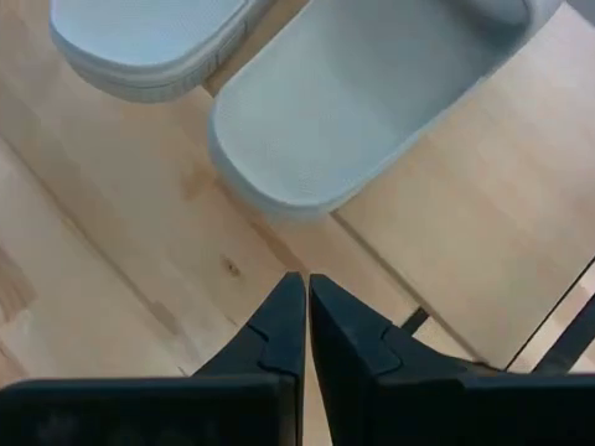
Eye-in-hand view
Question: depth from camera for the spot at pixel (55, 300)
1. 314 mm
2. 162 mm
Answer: 1. 314 mm

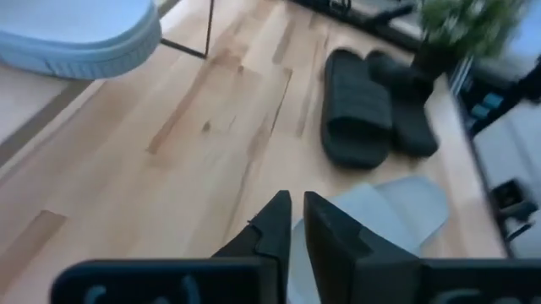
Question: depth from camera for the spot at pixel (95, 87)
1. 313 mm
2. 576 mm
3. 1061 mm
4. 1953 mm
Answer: 1. 313 mm

